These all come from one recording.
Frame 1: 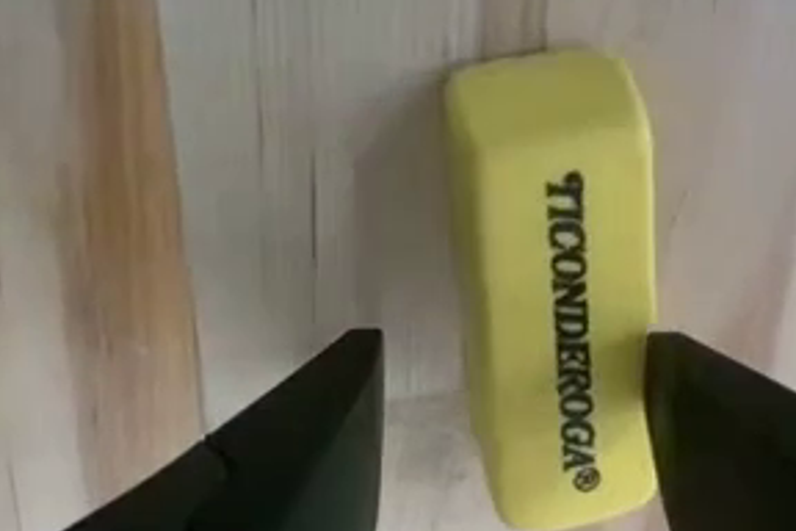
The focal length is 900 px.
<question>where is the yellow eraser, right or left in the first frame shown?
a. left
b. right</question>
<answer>b</answer>
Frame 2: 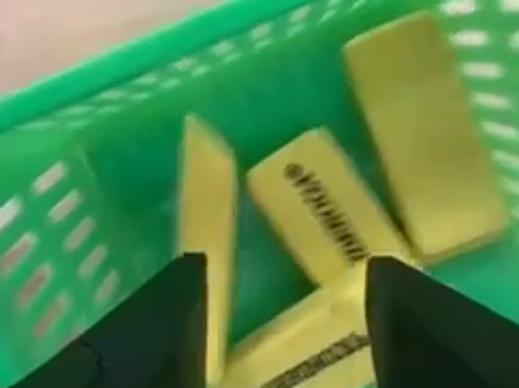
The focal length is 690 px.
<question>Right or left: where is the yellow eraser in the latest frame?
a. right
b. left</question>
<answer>a</answer>
